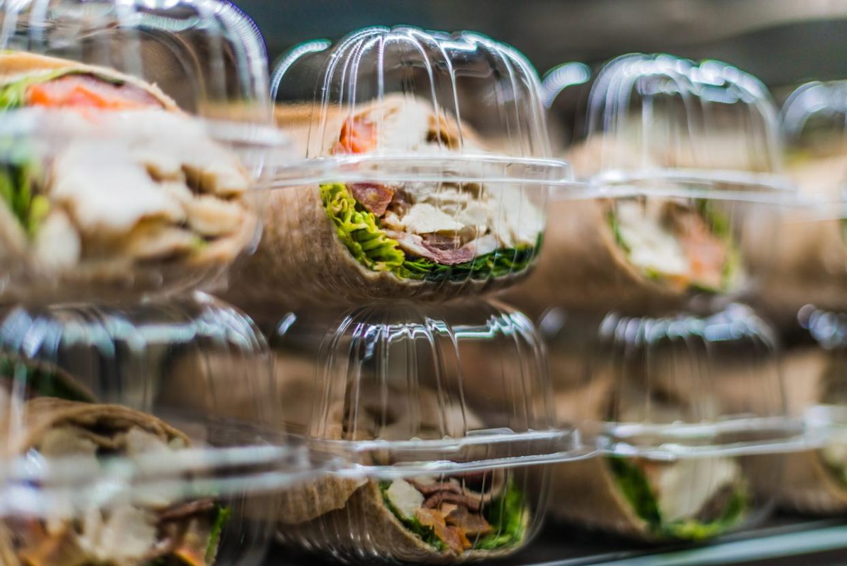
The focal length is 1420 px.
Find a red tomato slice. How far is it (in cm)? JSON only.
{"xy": [89, 95], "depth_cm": 40.1}
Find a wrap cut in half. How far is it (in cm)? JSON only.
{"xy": [388, 216], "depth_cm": 44.5}
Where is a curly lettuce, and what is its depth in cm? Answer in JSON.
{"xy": [396, 259], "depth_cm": 44.3}
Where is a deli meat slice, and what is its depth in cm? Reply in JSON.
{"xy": [432, 250], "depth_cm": 44.7}
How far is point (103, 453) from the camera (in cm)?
40.1
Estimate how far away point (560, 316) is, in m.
0.58
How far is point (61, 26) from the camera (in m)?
0.42
